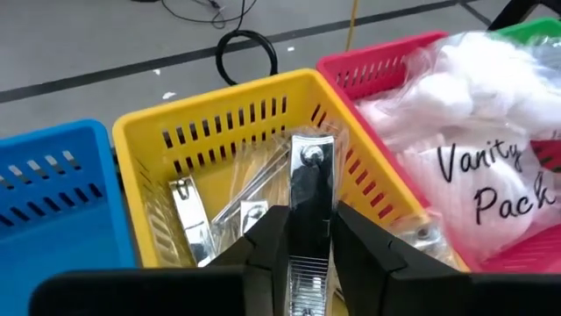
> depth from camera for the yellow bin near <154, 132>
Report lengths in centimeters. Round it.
14
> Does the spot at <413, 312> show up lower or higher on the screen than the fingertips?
lower
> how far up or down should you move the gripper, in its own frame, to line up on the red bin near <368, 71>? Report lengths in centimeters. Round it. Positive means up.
5
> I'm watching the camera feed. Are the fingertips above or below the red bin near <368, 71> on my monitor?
below
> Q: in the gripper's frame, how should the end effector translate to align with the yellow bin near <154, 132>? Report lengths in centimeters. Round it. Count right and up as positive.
[-8, 2]
